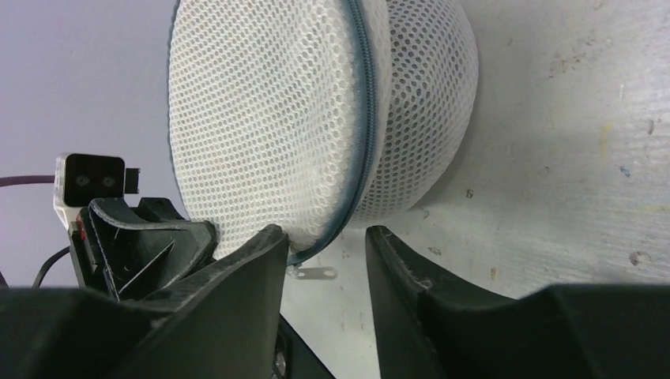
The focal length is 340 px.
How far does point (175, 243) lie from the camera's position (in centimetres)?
19.9

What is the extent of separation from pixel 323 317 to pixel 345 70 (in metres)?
0.300

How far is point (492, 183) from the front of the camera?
0.174 m

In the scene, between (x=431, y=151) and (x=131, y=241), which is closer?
(x=431, y=151)

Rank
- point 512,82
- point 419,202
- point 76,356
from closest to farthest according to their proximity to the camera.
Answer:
point 76,356
point 512,82
point 419,202

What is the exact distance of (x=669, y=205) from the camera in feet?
0.373

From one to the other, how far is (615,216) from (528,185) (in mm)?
36

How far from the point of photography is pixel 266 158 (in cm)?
15.5

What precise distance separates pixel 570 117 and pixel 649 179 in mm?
37

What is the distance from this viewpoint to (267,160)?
15.5cm

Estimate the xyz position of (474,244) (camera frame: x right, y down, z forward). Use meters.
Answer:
(0.077, 0.030, 0.185)

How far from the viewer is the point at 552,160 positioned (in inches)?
5.79

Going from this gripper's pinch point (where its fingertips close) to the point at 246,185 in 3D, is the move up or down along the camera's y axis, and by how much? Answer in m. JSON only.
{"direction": "up", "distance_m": 0.020}

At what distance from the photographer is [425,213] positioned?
0.218 meters

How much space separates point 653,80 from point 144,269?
0.839 ft

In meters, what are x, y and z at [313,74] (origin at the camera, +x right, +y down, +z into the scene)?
(-0.007, -0.042, 0.127)

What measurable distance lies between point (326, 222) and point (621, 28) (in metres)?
0.130

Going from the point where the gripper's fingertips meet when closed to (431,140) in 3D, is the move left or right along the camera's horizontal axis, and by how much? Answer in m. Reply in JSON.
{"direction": "right", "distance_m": 0.046}

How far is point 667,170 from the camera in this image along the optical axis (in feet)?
0.374

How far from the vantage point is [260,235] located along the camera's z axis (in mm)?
124

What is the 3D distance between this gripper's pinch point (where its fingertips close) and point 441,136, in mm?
66

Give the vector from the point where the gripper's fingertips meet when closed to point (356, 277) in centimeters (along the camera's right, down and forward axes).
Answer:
(2.4, 5.9, 14.8)

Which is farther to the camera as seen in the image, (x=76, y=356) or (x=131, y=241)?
(x=131, y=241)

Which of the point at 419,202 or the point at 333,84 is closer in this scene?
the point at 333,84

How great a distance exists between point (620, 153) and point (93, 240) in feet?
0.952

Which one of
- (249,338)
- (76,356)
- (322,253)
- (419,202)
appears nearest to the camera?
(76,356)

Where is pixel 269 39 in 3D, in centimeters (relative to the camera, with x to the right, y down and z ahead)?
(-2.7, -6.3, 14.4)
